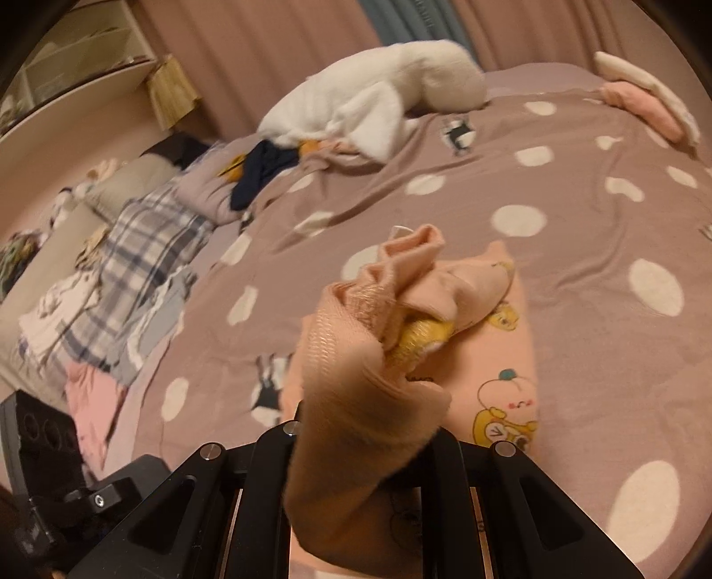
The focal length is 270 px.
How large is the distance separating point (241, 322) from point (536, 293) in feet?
1.108

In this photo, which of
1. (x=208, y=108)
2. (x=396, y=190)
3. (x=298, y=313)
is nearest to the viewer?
(x=298, y=313)

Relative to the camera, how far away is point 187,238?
2.216 ft

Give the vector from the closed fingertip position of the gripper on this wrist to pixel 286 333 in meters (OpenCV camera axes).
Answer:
(-0.075, -0.006, 0.158)

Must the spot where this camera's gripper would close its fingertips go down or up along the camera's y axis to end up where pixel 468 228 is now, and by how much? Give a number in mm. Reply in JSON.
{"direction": "up", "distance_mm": 123}

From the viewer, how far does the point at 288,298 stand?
1.092ft

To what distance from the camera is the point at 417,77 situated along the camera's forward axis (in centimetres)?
38.6

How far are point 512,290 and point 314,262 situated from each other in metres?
0.255

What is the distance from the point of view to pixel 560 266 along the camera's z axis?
0.187 m

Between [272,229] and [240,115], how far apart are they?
3.903 feet

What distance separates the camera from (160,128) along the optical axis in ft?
3.305

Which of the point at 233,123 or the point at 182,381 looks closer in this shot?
the point at 182,381

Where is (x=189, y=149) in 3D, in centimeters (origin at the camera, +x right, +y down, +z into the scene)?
(-77.7, -73.0, 96.0)

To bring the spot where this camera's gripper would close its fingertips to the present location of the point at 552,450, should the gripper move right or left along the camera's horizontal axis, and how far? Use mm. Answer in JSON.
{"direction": "right", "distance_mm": 114}

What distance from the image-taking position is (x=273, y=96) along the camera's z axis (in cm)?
103.9

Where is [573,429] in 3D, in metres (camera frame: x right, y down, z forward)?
(0.131, 0.074, 0.112)

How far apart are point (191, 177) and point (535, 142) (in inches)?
36.37

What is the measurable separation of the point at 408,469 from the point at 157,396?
41.4 cm

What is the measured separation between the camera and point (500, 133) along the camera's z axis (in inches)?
14.85

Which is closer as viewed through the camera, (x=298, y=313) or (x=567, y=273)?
(x=567, y=273)

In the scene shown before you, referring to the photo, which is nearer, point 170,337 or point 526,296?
point 526,296

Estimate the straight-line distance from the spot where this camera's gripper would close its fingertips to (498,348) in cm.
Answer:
10.1

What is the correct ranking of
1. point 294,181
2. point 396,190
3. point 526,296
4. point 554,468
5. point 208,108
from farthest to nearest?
point 208,108 > point 294,181 > point 396,190 > point 526,296 > point 554,468

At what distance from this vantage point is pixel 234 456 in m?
0.070

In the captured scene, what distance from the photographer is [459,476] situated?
56 millimetres

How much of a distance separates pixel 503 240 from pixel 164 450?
450 millimetres

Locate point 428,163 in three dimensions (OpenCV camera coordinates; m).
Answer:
(0.127, -0.246, 0.419)
